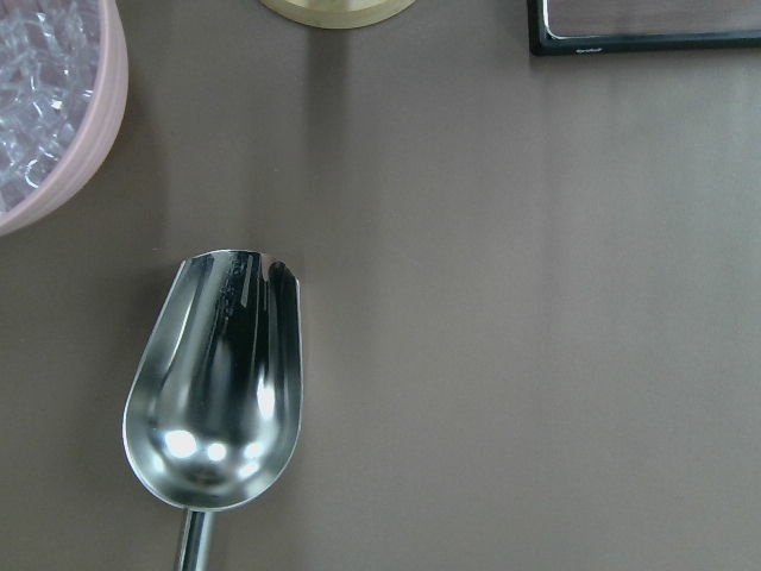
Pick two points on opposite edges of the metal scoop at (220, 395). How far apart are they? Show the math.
Real size ≈ 14.8 cm
Endpoints: (181, 509), (268, 259)
Apparent size = √((268 - 181)² + (509 - 259)²) = 265 px
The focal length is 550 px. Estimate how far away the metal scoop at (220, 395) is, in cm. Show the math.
Distance = focal length × real size / apparent size = 550 × 14.8 / 265 = 30.7 cm
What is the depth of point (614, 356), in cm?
35.6
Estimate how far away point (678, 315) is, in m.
0.36
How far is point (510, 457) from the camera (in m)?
0.36
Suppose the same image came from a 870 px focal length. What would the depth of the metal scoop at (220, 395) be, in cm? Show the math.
Distance = focal length × real size / apparent size = 870 × 14.8 / 265 = 48.6 cm
